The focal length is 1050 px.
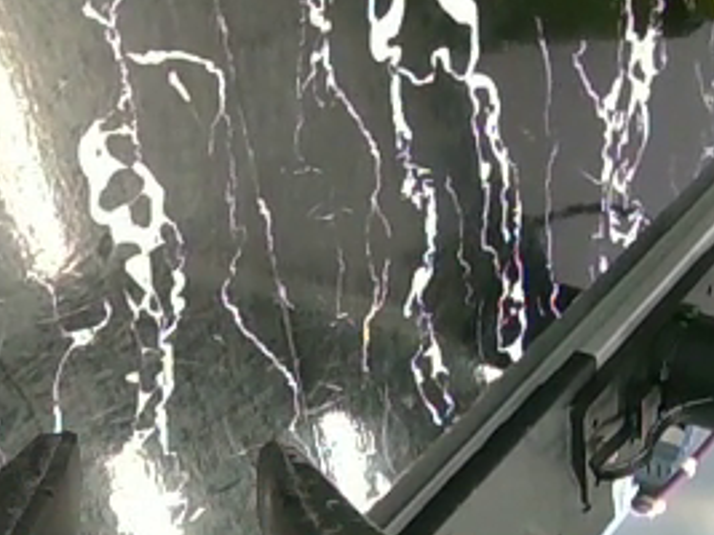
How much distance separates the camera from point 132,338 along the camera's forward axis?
30.6 cm

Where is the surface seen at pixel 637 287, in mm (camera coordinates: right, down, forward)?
(148, 12, 594)

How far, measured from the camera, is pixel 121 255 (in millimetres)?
297

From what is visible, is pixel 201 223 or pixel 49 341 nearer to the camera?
pixel 49 341

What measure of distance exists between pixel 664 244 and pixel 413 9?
0.286 metres

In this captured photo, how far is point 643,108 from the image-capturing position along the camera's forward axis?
55.5 centimetres

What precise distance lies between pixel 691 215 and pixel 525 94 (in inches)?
8.44

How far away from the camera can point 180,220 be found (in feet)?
1.025

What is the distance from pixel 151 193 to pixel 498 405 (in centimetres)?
25.2

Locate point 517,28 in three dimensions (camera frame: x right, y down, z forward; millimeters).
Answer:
(63, -97, 446)

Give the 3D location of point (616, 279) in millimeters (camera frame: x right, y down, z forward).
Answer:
(132, 7, 574)

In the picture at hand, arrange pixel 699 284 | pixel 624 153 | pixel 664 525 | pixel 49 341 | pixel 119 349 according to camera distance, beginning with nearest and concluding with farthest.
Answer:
pixel 49 341, pixel 119 349, pixel 624 153, pixel 699 284, pixel 664 525

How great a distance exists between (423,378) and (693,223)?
26.9cm

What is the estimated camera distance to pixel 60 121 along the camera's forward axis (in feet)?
0.889

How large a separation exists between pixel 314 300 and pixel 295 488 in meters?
0.248

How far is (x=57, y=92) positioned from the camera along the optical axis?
268 millimetres

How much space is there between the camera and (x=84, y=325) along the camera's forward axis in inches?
11.41

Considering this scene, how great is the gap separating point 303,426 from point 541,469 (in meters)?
0.198

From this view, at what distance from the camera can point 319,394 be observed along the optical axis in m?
0.386

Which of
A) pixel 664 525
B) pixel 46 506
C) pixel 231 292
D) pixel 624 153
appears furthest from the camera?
pixel 664 525

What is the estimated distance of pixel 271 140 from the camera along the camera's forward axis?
33.9cm

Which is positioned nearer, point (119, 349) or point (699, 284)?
point (119, 349)
